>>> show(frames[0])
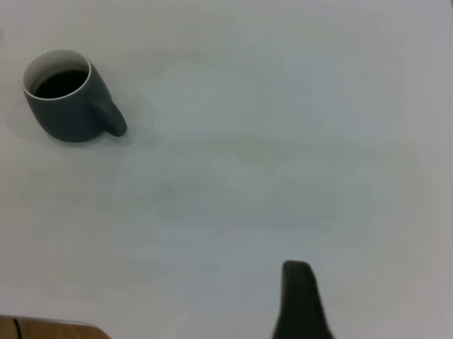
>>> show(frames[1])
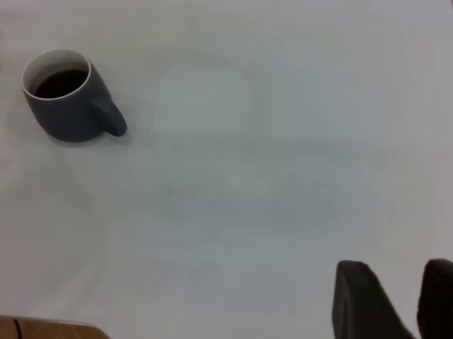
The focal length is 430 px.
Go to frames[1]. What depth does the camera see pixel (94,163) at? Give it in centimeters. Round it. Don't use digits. Fifty-five centimetres.
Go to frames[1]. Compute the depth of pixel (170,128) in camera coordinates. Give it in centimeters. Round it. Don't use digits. Fifty-eight centimetres.
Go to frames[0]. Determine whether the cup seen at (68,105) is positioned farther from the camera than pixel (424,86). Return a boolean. False
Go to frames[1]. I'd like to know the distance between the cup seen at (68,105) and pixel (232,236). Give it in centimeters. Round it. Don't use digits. Twenty-four centimetres.
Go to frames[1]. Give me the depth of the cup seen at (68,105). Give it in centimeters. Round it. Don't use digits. Fifty centimetres.
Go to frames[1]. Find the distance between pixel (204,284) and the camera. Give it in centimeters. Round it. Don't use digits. Forty-seven centimetres.
